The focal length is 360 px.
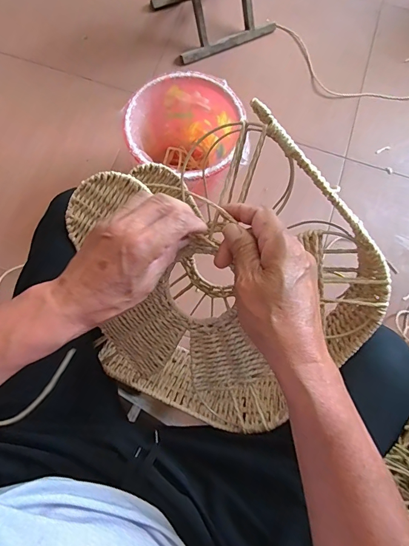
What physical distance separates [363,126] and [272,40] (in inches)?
14.50

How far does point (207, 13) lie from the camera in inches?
39.96

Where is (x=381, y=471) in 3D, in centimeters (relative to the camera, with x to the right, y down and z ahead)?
(12.5, 14.0, 29.2)

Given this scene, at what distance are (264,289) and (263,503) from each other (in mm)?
260

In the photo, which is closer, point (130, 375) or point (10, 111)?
point (130, 375)

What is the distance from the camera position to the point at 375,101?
1.030 m

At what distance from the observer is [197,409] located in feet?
1.572

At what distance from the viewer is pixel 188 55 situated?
40.04 inches

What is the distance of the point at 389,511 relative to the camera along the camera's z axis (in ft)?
0.933

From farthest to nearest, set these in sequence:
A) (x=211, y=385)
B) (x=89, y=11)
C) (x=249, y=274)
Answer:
(x=89, y=11), (x=211, y=385), (x=249, y=274)

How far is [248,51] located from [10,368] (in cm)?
108.5

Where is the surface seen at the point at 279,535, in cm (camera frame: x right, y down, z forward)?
(7.2, 26.0, 40.3)

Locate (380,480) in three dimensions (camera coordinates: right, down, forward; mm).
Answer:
(122, 144, 288)

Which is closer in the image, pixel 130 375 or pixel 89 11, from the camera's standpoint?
pixel 130 375

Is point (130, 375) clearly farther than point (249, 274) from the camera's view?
Yes

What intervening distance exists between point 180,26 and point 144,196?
977 mm

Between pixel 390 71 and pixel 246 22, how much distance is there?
1.446ft

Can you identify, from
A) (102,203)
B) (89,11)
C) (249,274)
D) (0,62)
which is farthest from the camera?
(89,11)

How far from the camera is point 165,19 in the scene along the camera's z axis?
3.418ft

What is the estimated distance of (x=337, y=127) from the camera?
3.361 feet

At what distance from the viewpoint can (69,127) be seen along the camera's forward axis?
95.6 centimetres

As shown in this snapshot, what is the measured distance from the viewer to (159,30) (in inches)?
40.67

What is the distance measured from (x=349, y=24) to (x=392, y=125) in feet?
1.229
